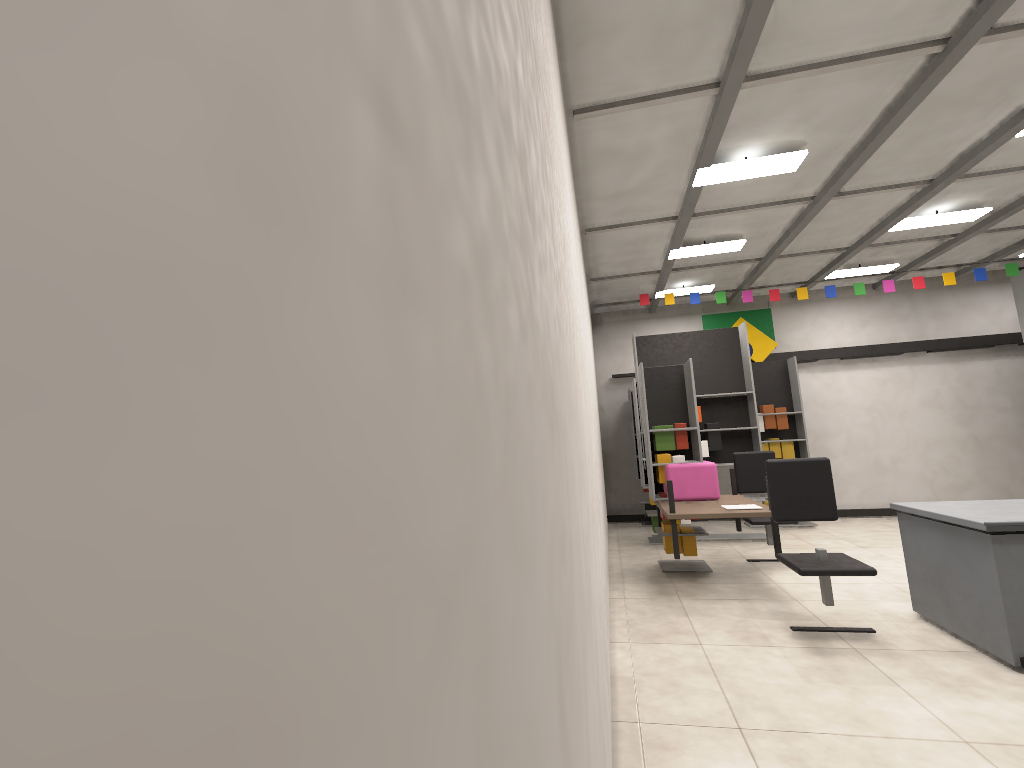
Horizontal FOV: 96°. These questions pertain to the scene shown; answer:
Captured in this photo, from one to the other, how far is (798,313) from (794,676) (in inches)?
279.59

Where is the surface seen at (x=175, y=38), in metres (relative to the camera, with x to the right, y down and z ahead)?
(-0.083, -0.085, 0.113)

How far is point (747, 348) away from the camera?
265.62 inches

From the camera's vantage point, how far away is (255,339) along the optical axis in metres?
0.13

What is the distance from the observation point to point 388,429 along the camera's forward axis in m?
0.21

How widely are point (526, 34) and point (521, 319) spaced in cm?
74.8

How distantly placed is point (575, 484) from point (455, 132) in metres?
1.09

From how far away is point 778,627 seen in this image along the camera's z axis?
355.9 cm

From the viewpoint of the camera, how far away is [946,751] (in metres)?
2.12

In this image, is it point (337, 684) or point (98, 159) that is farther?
point (337, 684)

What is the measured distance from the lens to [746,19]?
8.760 ft

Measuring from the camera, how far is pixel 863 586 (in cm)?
437.1

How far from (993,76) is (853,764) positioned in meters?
4.64

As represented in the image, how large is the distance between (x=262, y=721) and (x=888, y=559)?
6.95 meters

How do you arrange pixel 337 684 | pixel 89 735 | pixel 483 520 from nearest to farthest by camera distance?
1. pixel 89 735
2. pixel 337 684
3. pixel 483 520

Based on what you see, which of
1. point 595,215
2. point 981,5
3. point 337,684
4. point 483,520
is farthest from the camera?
point 595,215

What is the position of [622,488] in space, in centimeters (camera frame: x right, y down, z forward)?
(204.5, 193.4, 849.0)

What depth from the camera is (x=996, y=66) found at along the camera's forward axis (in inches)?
129.17

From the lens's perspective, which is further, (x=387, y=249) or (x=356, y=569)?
(x=387, y=249)

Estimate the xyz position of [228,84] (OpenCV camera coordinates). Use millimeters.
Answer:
(-79, -84, 129)

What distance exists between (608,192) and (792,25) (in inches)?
77.88

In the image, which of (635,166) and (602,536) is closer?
(602,536)

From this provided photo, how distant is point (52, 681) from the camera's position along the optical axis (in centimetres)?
7.8
